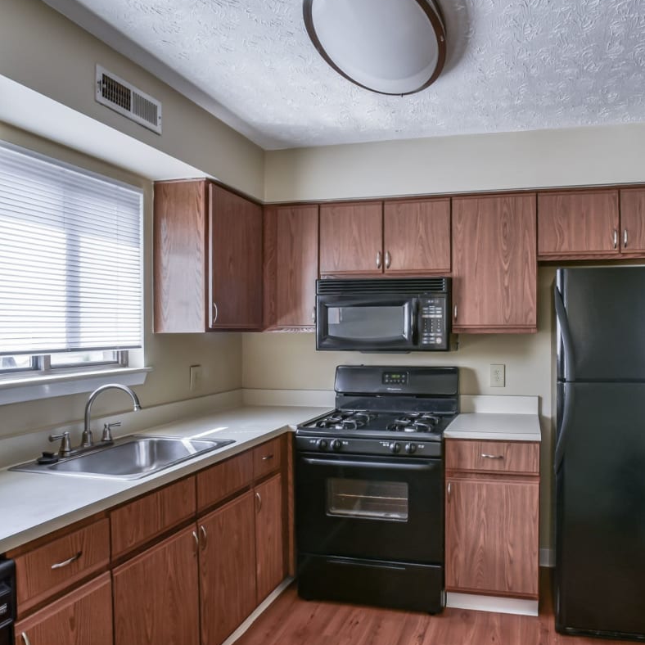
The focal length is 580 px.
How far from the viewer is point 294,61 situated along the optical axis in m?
2.20

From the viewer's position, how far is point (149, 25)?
6.37 feet

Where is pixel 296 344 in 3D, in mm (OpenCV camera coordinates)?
(-159, 135, 3701)

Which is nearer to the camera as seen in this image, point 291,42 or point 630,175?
point 291,42

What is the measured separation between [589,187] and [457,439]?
144 cm

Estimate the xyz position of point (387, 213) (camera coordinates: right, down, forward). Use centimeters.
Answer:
(36, -61, 321)

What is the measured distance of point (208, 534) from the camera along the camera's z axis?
2.29 meters

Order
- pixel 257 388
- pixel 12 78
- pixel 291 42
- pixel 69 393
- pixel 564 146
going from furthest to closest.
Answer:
pixel 257 388 > pixel 564 146 > pixel 69 393 > pixel 291 42 > pixel 12 78

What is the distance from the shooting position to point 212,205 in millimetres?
2882

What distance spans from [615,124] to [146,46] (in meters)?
2.21

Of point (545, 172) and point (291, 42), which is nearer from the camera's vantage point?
point (291, 42)

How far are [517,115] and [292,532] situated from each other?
235cm

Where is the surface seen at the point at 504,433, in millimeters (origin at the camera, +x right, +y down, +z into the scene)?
(865, 525, 2731)

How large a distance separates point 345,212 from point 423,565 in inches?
74.1

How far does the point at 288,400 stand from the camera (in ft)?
12.1

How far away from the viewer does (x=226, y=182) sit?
2973 mm

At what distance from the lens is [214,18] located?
1.89m

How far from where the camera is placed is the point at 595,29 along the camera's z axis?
74.0 inches

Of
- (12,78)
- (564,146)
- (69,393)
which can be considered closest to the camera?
(12,78)

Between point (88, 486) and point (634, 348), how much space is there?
2198 mm

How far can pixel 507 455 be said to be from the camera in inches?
107

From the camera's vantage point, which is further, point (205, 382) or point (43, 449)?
point (205, 382)

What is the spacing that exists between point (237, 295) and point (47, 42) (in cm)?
153
